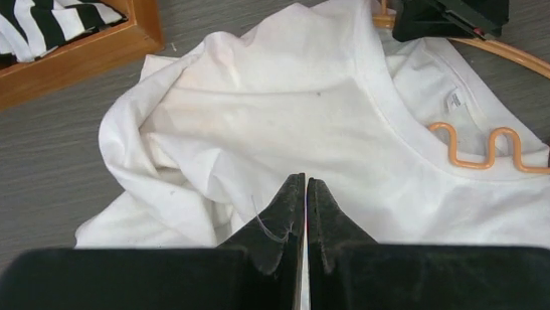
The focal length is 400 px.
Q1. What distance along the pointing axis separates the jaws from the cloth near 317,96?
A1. 0.152 m from the fingertips.

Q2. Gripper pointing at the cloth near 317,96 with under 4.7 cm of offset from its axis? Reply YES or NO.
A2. NO

